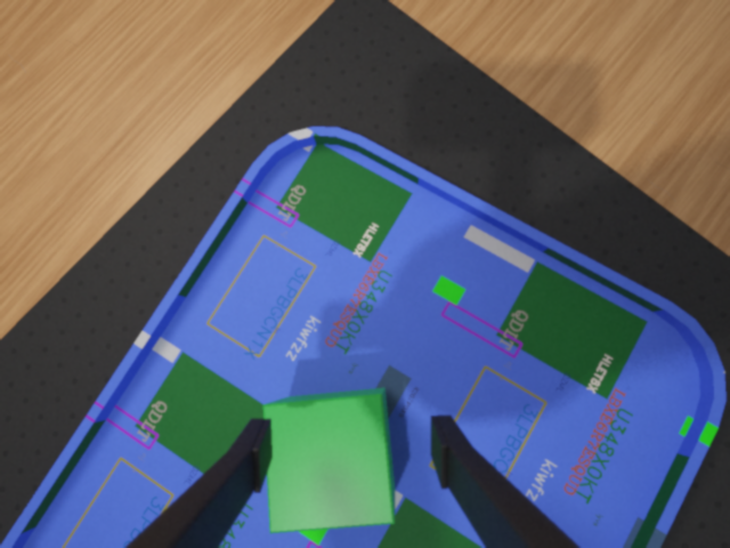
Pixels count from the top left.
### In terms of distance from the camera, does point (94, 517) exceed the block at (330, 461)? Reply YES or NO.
YES

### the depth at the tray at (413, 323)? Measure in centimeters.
approx. 22.6 cm

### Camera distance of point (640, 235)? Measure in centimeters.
approx. 23.0 cm

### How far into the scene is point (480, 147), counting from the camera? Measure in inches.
approx. 9.6 in

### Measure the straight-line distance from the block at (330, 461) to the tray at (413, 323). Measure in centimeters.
approx. 7.6 cm

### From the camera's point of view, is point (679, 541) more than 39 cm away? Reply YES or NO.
NO

